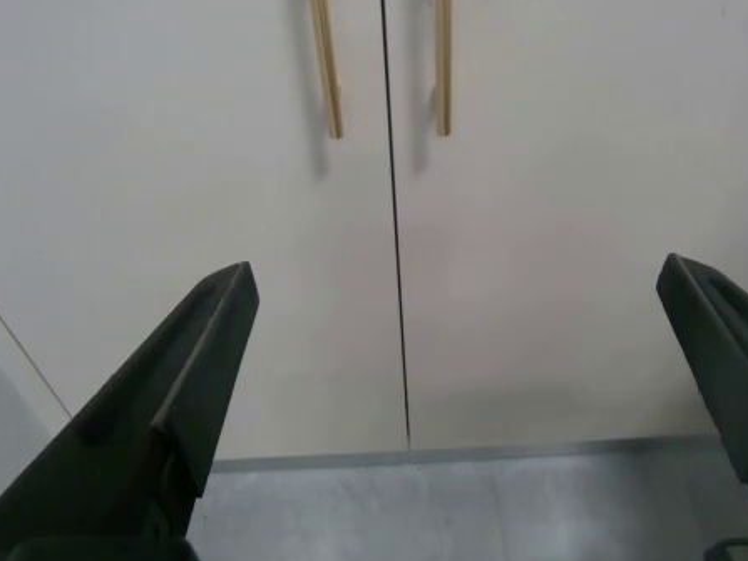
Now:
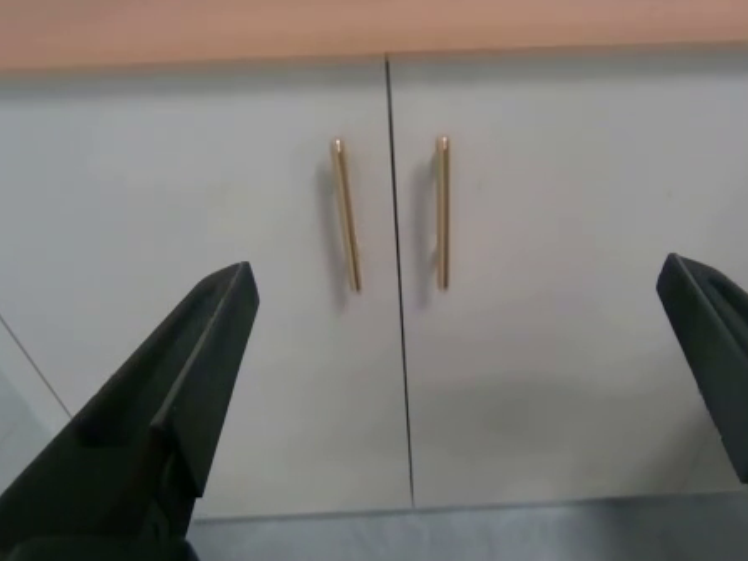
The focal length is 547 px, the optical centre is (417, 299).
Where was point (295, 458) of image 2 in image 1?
[272, 381]
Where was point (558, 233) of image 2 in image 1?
[584, 61]
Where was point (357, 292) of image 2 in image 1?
[338, 139]
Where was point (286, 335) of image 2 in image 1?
[255, 208]
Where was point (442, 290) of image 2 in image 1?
[442, 138]
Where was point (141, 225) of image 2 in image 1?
[65, 40]
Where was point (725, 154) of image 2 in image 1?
out of view
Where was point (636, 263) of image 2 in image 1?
[678, 110]
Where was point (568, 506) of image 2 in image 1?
[582, 455]
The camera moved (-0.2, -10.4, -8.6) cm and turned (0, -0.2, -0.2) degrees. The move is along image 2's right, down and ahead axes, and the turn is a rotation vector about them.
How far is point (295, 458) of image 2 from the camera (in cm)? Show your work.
Match in image 1: (272, 381)
Lens distortion: small
Without the rotation = (272, 381) rotated by (0, 0.2, 0.2) degrees = (274, 380)
Parallax in y = 380 − 458 = -78 px
Pixels from centre = 380 − 299 = 81 px
Depth = (focal length × move down − pixels from centre × move ahead) / parallax = (547 × (-10.4) − 81 × (-8.6)) / (-78) = (-5688.8 − (-696.6)) / (-78) = -4992.2 / (-78) = 64.0 cm
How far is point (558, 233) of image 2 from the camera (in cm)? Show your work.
Match in image 1: (584, 61)
Lens distortion: small
Without the rotation = (584, 61) rotated by (0, 0.2, 0.2) degrees = (587, 61)
Parallax in y = 61 − 233 = -172 px
Pixels from centre = 61 − 299 = -238 px
Depth = (focal length × move down − pixels from centre × move ahead) / parallax = (547 × (-10.4) − (-238) × (-8.6)) / (-172) = (-5688.8 − 2046.8) / (-172) = -7735.6 / (-172) = 45.0 cm
